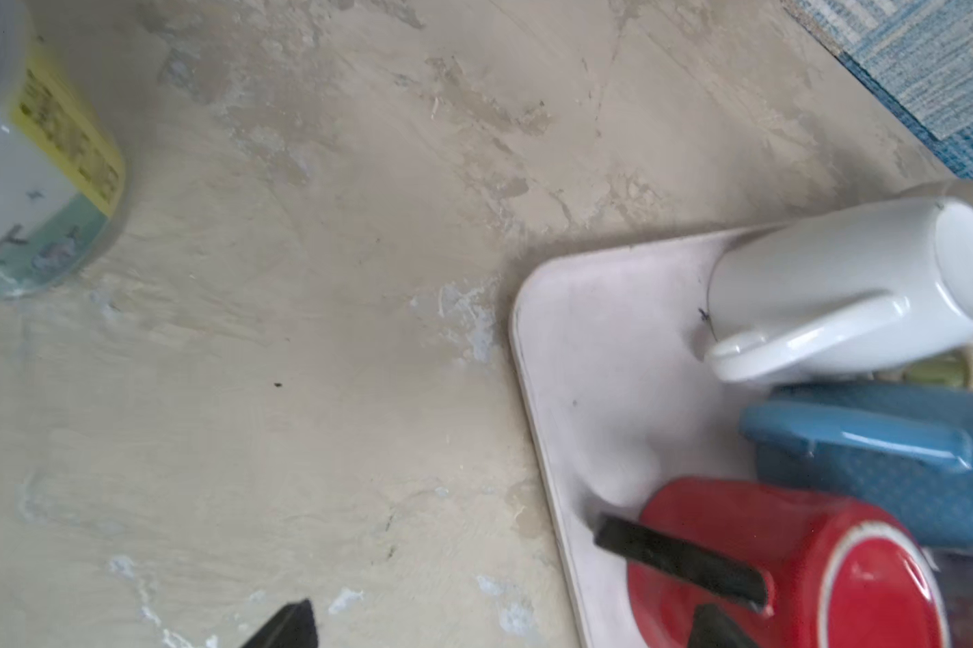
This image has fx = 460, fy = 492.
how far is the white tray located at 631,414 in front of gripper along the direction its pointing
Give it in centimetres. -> 12.5
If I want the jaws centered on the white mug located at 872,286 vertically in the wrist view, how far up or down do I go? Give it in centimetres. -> up by 1.3
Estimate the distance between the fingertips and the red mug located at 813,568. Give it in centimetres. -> 12.0
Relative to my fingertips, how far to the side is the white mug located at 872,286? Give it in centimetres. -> right by 15.6
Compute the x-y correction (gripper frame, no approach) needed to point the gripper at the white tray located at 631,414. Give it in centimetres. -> right by 6.3; down by 5.5
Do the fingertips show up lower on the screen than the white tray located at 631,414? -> yes
